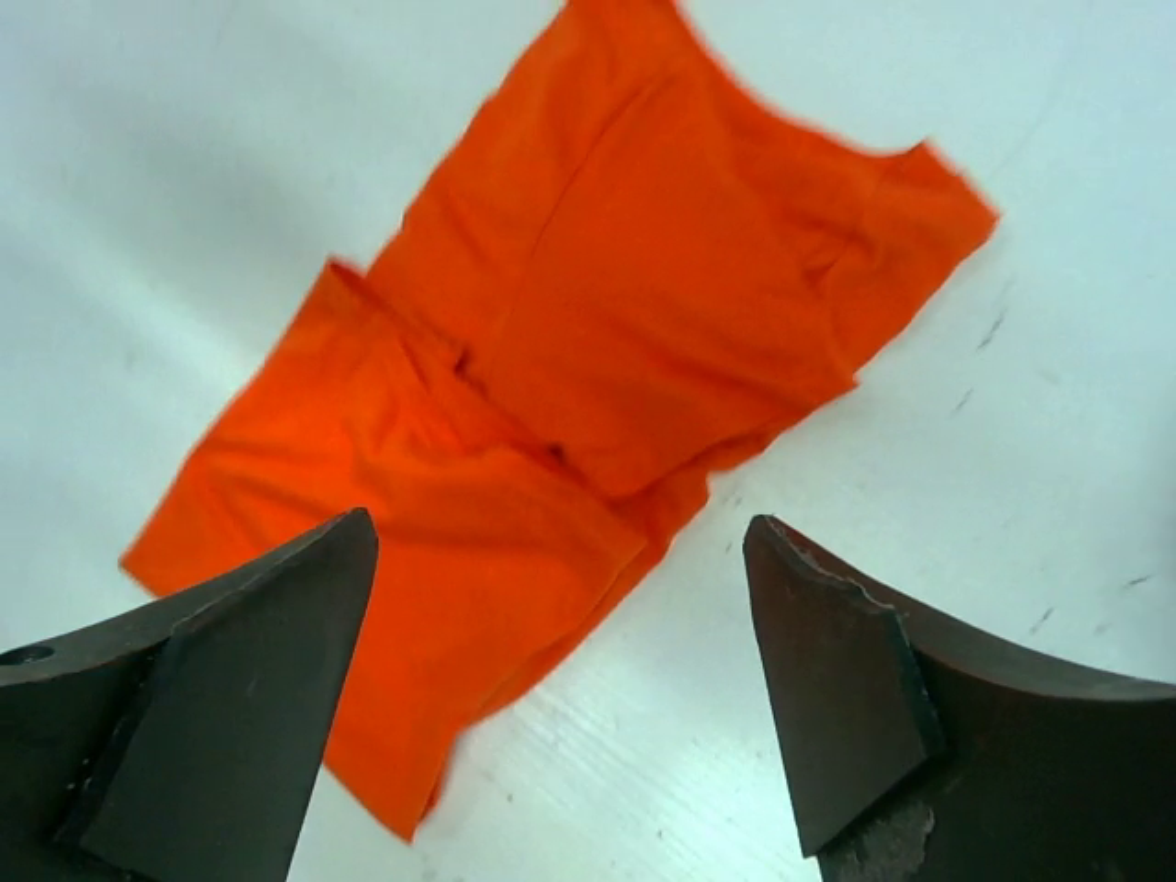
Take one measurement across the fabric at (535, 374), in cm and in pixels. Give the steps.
Actual size ≈ 21.1 cm
Opposite edges: (390, 241), (689, 515)
Apparent size = √((689 − 390)² + (515 − 241)²) = 406 px
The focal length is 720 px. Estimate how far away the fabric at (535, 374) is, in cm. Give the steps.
Depth = focal length × actual size ÷ apparent size = 720 × 21.1 ÷ 406 = 37.4 cm
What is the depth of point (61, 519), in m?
0.398
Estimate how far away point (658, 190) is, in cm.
34.8
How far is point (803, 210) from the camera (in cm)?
33.8
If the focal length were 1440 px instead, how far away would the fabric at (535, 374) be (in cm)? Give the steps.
Depth = focal length × actual size ÷ apparent size = 1440 × 21.1 ÷ 406 = 74.8 cm
